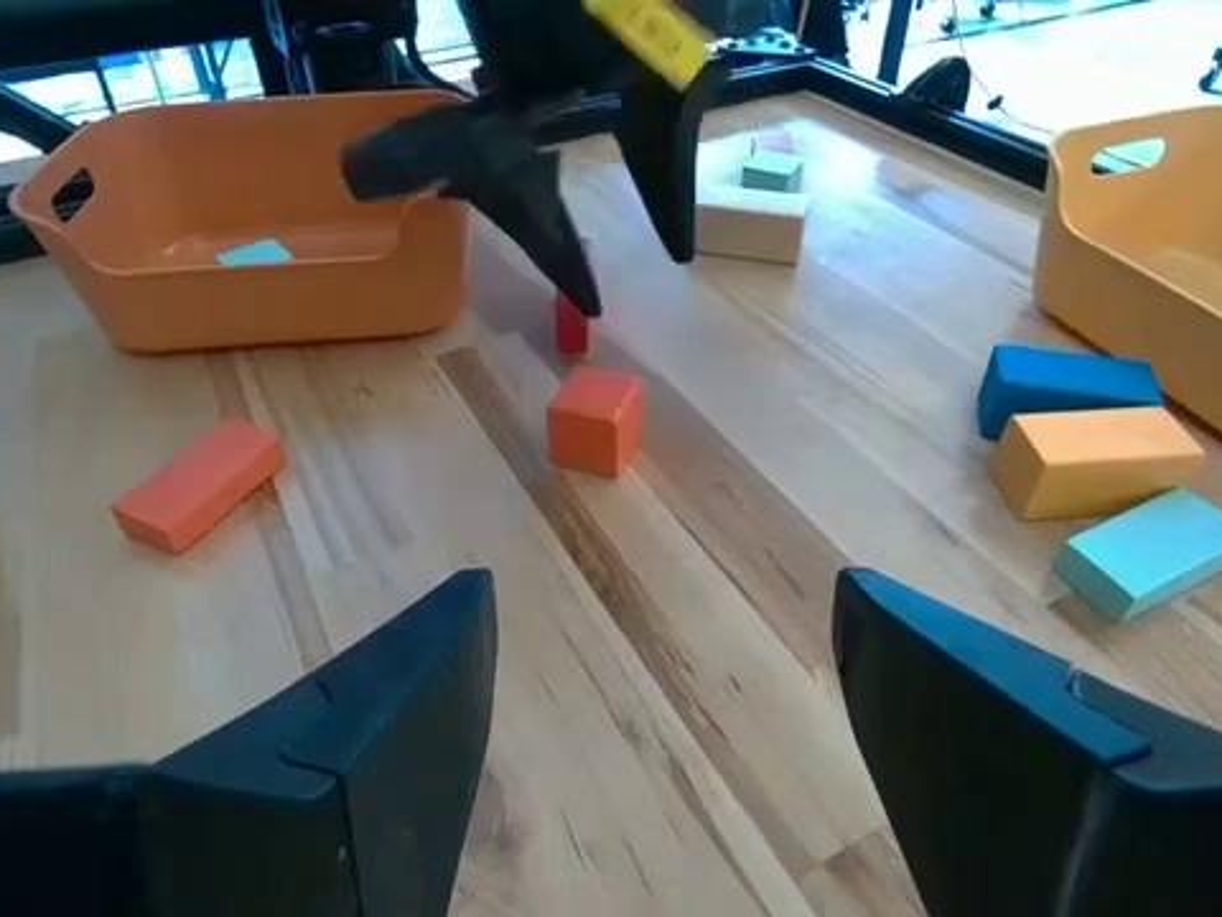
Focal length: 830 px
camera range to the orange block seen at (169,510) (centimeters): 30.4
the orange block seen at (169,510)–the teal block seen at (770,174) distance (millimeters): 371
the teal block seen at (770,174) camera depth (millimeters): 490
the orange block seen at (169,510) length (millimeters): 62
